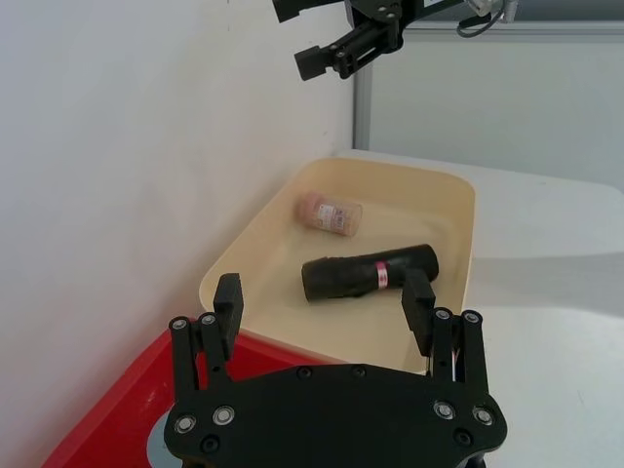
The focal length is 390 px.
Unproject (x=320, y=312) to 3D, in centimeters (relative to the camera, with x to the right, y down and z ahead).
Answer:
(1.1, 9.0, 44.7)

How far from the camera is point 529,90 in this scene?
714 mm

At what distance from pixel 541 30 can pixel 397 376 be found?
770 mm

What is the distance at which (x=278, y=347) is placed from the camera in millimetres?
335

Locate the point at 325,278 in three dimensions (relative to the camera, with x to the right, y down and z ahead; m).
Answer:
(0.016, 0.050, 0.445)

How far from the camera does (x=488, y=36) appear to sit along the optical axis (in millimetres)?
690

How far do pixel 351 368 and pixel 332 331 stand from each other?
1.019 ft

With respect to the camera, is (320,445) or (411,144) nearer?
(320,445)

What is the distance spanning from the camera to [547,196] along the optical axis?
2.054ft

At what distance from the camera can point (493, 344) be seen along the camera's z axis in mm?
398

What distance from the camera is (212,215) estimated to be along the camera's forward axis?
44.7 centimetres

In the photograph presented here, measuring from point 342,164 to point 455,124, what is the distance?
1.101 ft

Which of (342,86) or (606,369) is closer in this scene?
(606,369)

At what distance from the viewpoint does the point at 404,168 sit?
558 mm

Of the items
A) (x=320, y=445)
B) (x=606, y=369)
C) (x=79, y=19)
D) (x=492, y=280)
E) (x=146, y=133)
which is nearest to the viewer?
(x=320, y=445)

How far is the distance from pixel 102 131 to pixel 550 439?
439 millimetres

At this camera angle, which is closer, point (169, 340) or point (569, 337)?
point (169, 340)

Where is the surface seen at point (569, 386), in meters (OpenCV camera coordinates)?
(0.244, 0.143, 0.358)

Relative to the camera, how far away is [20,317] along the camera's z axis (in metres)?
0.251

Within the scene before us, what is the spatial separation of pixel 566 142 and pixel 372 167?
0.442 m

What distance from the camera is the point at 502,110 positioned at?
2.456 ft

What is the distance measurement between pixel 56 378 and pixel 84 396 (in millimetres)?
39

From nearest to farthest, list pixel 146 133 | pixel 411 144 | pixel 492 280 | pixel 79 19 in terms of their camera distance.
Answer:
pixel 79 19, pixel 146 133, pixel 492 280, pixel 411 144
